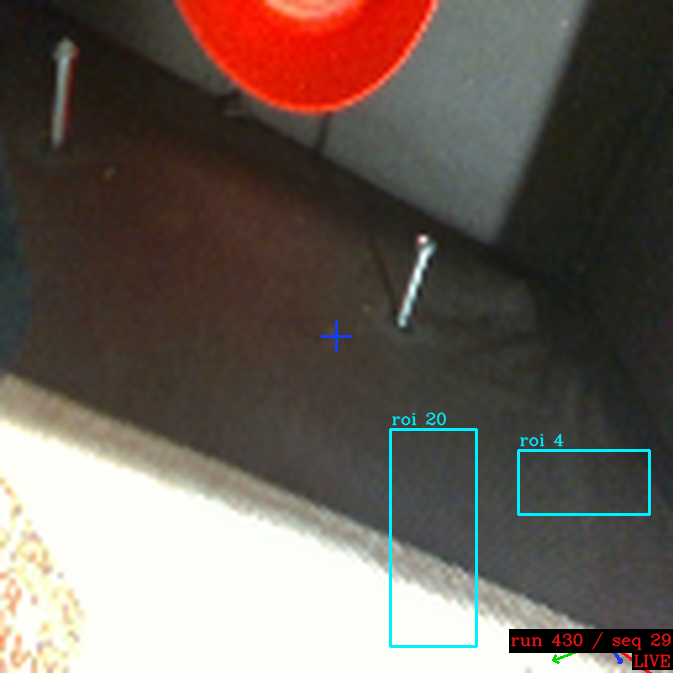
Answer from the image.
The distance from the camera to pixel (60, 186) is 19.5 cm.
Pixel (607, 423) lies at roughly 24.6 cm from the camera.
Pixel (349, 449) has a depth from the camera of 17.3 cm.
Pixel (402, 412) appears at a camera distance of 19.4 cm.
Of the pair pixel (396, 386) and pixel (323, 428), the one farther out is pixel (396, 386).
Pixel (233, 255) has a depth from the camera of 21.1 cm.
